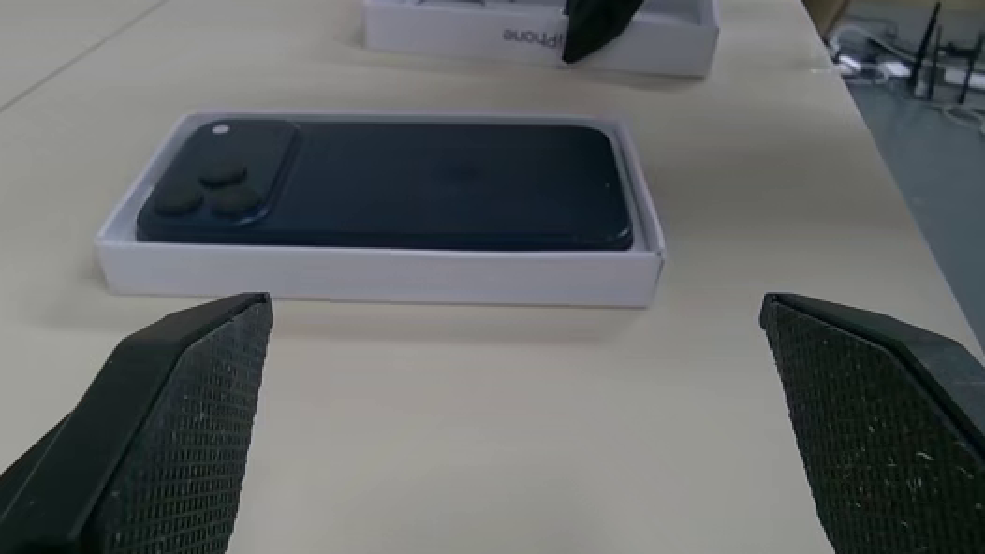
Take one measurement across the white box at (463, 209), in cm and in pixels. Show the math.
Actual size ≈ 17.8 cm
Edges: (121, 202), (655, 213)
Apparent size = √((655 − 121)² + (213 − 202)²) = 534 px
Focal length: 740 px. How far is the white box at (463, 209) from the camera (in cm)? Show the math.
Distance from the camera = focal length × actual size ÷ apparent size = 740 × 17.8 ÷ 534 = 24.7 cm
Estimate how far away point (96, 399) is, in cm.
6.8
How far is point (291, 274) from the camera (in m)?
0.234
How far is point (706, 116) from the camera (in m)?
0.349
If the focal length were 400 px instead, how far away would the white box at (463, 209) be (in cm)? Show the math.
Distance from the camera = focal length × actual size ÷ apparent size = 400 × 17.8 ÷ 534 = 13.3 cm
